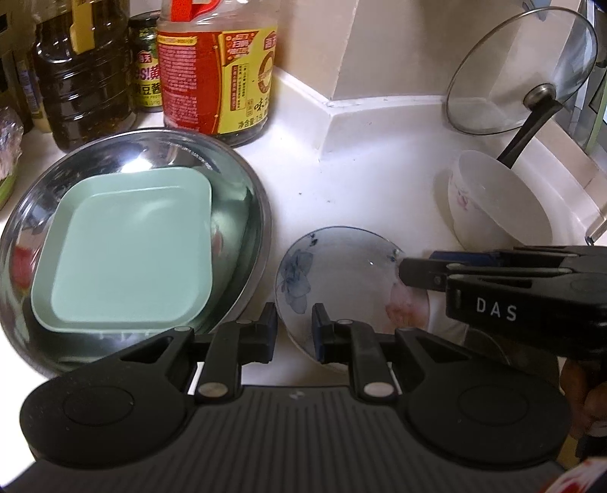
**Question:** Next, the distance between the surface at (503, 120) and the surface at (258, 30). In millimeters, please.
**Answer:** About 526mm.

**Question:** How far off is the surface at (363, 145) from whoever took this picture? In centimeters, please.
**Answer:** Approximately 29.9cm.

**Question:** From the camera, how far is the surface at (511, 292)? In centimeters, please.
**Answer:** The camera is 7.8cm from the surface at (511, 292).

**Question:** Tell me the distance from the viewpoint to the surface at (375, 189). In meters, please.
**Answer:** 0.268m or so.

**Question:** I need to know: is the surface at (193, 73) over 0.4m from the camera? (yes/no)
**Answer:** No.

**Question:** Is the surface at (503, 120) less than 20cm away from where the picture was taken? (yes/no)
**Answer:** No.

